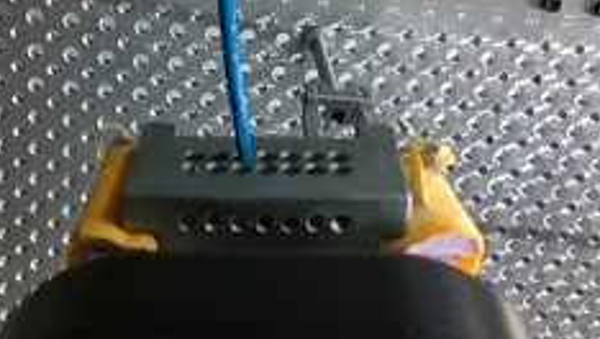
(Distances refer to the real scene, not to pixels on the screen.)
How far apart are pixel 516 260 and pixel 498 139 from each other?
3.43 inches

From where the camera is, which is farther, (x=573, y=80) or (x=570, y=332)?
(x=570, y=332)

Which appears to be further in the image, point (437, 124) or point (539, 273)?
point (539, 273)

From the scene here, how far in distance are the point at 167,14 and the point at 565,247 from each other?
29.2 centimetres

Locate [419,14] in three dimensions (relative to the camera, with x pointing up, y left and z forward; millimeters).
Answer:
(88, -68, 435)

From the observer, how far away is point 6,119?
44.7 cm

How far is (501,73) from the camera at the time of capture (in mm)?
455

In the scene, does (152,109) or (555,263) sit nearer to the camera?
(152,109)

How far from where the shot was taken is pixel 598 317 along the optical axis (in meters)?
0.531

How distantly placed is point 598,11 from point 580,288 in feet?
0.617

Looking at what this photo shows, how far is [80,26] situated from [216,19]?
0.253 ft

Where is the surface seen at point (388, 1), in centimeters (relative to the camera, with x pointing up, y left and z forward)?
(9.5, -5.0, 43.1)

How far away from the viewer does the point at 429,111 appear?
46.1 cm

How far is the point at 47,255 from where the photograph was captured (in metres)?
0.487

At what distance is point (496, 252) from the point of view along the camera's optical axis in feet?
1.658

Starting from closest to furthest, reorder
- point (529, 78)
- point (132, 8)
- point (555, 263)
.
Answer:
point (132, 8) < point (529, 78) < point (555, 263)

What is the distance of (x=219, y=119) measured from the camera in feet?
1.495

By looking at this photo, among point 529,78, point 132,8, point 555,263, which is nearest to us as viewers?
point 132,8

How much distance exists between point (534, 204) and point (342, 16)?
6.86 inches

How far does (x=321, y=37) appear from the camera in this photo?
0.435 m

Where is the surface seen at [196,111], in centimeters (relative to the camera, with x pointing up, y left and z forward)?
(3.4, 6.2, 45.3)

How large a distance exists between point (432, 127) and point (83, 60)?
0.210 metres

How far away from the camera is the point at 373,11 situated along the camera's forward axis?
0.433 m
